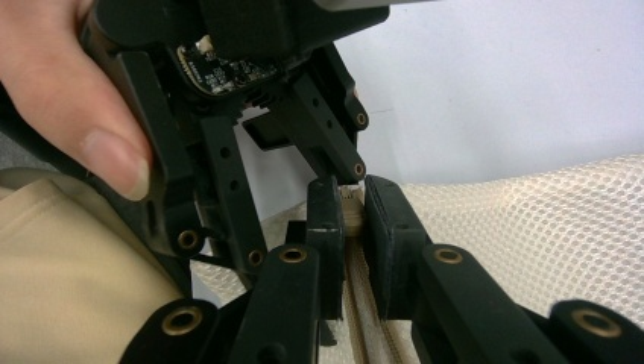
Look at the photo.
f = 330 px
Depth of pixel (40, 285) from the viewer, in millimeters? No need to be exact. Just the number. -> 185
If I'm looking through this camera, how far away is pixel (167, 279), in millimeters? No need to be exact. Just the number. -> 220
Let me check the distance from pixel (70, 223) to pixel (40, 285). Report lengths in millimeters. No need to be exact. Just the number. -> 37
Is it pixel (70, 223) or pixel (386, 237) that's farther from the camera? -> pixel (70, 223)
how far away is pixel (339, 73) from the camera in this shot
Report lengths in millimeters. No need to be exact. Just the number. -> 138
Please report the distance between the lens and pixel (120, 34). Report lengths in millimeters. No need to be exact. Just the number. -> 71
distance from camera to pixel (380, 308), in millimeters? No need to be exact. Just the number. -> 99
